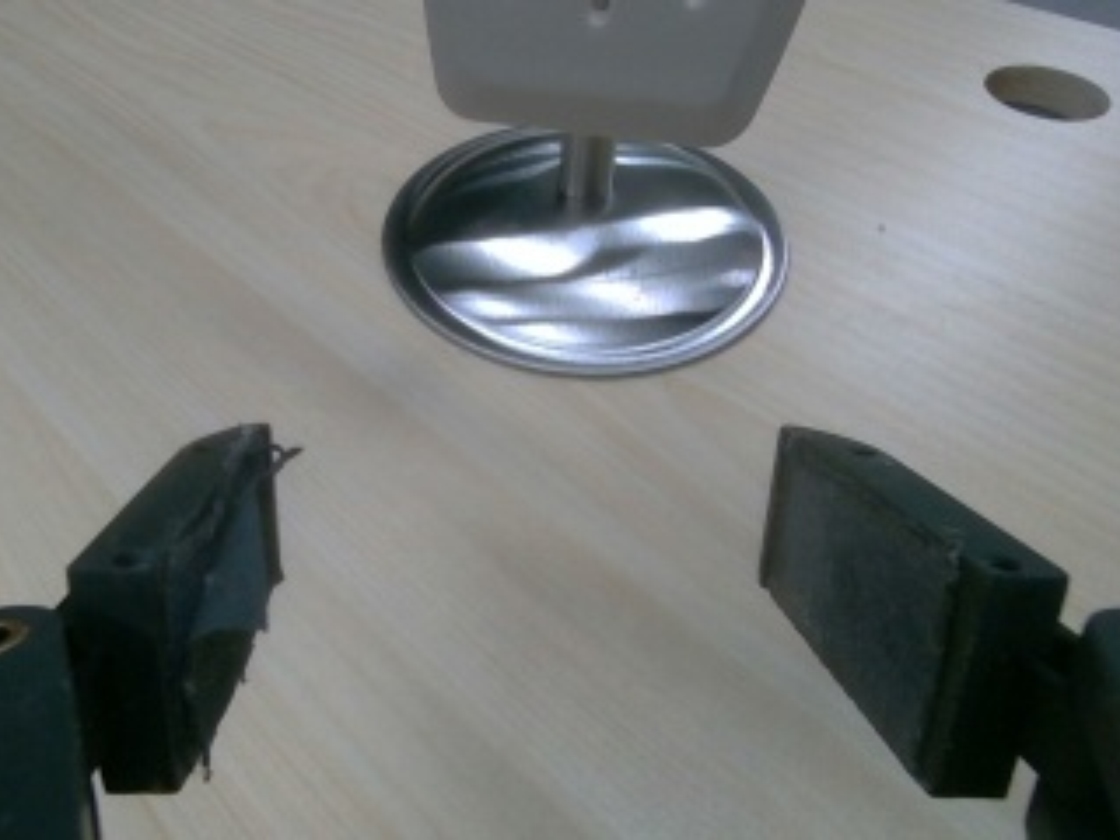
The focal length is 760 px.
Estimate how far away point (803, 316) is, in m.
0.25
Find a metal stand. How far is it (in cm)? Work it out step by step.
Location: (589, 250)
Opposite edges: (385, 237), (782, 274)
Size in pixels = sqrt((782 - 385)^2 + (274 - 237)^2) = 399 px
Physical size ≈ 14.1 cm
Distance from the camera = focal length * physical size / size in pixels = 760 * 14.1 / 399 = 26.9 cm
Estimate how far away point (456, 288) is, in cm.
26.1
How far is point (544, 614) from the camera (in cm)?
19.3
